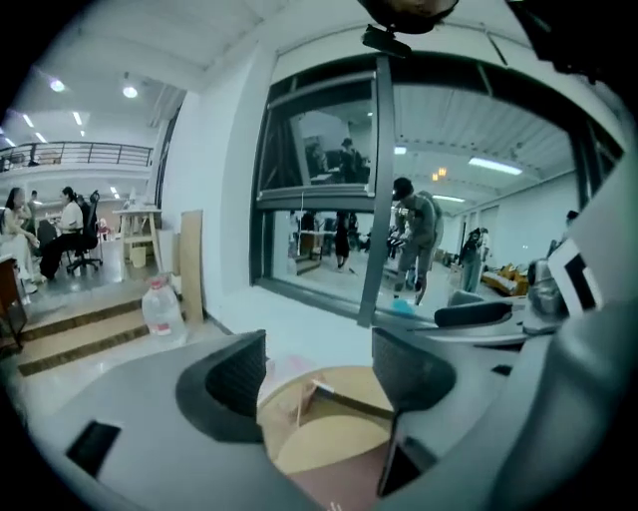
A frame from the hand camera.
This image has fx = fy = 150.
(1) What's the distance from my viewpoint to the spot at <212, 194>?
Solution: 89.0 cm
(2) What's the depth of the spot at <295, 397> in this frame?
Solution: 39.8 cm
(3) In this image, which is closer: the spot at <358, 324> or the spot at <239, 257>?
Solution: the spot at <358, 324>
